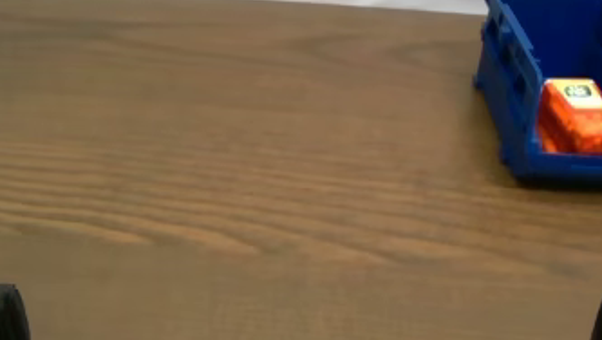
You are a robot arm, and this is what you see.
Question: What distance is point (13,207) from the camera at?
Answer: 35.2 cm.

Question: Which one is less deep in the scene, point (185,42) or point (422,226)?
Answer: Point (422,226).

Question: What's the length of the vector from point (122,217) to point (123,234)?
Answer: 1.4 cm.

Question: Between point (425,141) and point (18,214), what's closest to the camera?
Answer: Point (18,214).

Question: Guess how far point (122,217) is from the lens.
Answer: 34.9 cm.

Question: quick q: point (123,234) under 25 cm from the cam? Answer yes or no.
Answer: No.

